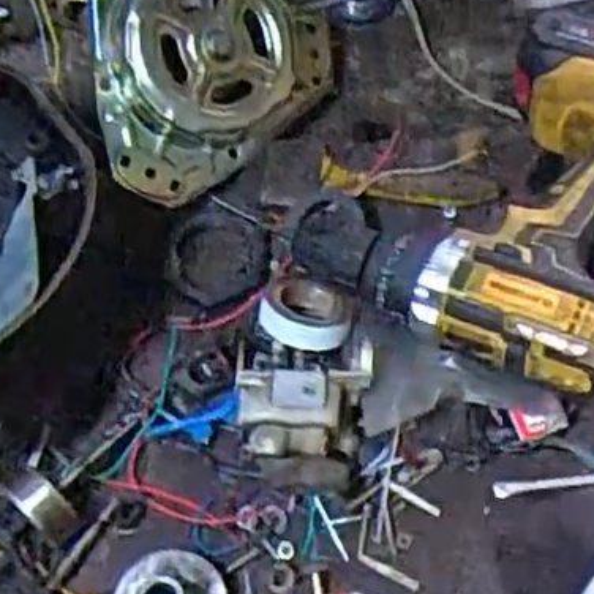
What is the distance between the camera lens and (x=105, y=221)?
22.93 inches

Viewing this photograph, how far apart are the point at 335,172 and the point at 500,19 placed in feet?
0.596

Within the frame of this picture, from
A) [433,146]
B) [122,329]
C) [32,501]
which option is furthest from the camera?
[433,146]

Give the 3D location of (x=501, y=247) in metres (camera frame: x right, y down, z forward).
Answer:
(0.112, -0.027, 0.523)

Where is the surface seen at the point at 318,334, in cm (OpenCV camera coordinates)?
(1.2, 2.0, 53.1)

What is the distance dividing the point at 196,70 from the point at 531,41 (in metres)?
0.203

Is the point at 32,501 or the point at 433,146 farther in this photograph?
the point at 433,146

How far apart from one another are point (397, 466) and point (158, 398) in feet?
0.467

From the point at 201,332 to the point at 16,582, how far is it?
0.556 ft

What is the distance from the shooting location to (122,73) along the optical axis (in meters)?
0.565

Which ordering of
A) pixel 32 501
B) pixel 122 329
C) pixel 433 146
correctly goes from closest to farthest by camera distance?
pixel 32 501 < pixel 122 329 < pixel 433 146

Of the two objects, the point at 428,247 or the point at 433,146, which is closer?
the point at 428,247

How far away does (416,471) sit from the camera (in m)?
0.531

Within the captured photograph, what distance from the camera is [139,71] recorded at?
0.559 metres

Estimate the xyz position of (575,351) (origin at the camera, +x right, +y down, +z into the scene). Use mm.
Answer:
(143, 28, 487)

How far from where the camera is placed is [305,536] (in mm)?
525

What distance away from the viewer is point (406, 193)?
59.7cm

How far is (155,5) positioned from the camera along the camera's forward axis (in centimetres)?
56.3

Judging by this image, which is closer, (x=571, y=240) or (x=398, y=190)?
(x=571, y=240)

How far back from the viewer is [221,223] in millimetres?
597

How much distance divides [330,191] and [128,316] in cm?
14.0

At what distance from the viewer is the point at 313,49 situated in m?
0.633

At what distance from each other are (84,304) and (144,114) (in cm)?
11.7
